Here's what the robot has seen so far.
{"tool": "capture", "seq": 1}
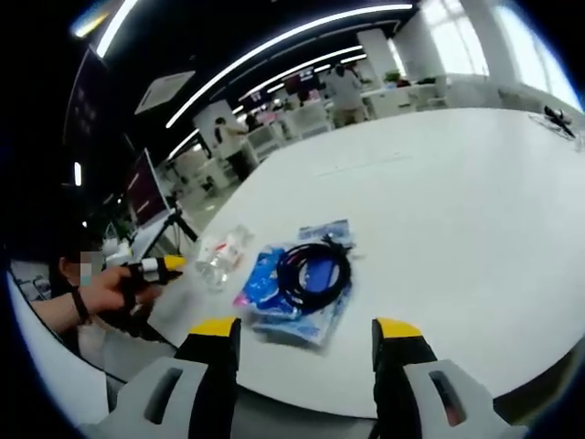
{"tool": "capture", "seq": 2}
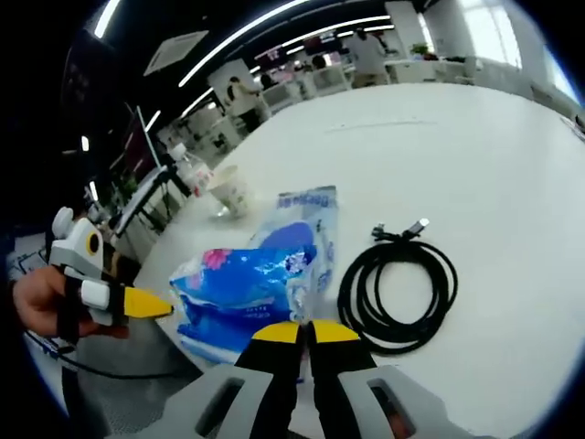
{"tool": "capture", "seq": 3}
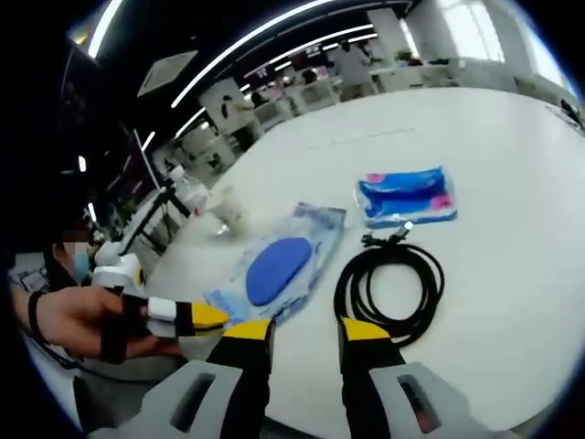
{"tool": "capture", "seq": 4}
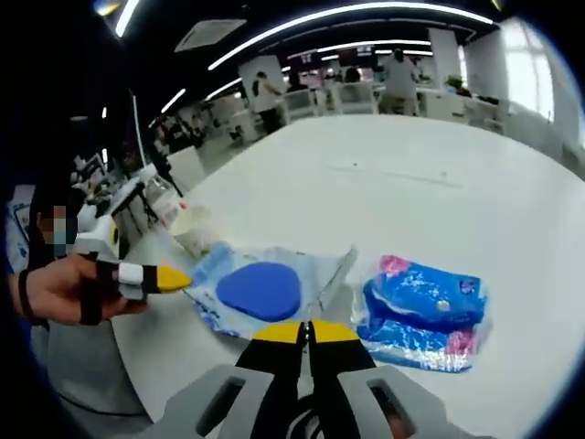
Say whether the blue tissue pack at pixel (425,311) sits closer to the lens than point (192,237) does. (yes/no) yes
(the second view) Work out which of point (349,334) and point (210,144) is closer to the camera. point (349,334)
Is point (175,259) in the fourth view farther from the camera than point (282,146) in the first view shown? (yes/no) no
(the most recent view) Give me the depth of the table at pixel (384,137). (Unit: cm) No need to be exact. 51 centimetres
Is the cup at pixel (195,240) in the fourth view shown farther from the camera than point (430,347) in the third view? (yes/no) yes
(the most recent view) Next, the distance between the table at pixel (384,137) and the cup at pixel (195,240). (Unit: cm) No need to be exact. 57 centimetres
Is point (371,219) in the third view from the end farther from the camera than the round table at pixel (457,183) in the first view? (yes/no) no
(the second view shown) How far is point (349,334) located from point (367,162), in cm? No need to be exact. 30 centimetres
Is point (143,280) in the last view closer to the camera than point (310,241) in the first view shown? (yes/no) yes
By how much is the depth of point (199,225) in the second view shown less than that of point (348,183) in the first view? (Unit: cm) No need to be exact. 7 centimetres
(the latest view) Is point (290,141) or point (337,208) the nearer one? point (337,208)
